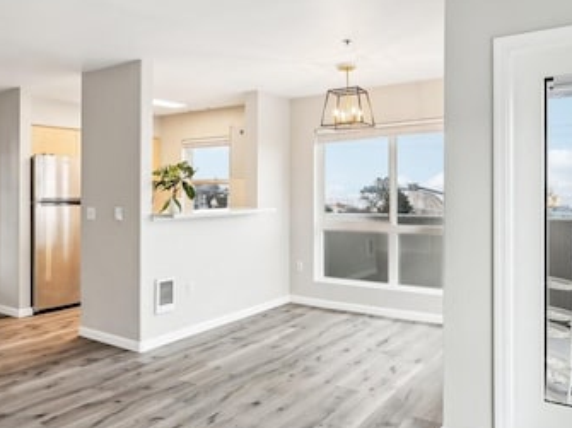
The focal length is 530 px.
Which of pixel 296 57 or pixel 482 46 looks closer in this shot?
pixel 482 46

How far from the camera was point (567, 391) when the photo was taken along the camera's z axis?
2.69 metres

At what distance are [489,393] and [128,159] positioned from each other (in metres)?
3.21

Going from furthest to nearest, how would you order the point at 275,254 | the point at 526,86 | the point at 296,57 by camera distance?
the point at 275,254
the point at 296,57
the point at 526,86

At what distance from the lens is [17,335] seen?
4880 mm

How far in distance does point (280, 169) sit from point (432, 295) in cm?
215

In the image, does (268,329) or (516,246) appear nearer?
(516,246)

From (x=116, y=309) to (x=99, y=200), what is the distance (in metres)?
0.98

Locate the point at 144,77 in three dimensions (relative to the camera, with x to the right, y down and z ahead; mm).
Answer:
(-1212, -1165, 4370)

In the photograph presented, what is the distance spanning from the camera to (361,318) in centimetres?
570

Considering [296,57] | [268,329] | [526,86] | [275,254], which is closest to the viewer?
[526,86]

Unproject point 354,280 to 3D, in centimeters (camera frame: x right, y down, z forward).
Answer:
(74, 73, 602)

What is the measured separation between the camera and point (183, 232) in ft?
15.9

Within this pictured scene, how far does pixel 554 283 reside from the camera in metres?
2.69

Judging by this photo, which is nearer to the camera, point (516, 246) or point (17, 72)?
point (516, 246)

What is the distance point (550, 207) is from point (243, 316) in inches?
141

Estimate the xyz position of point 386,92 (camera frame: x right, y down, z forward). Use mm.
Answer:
(1053, -1295, 5637)

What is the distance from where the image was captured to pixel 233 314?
548 cm

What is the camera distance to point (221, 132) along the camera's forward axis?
22.8 ft

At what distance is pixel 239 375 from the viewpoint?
391 centimetres

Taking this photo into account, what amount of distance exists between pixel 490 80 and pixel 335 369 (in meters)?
2.42

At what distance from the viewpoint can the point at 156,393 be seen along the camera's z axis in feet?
11.6

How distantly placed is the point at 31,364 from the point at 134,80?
2.44 m
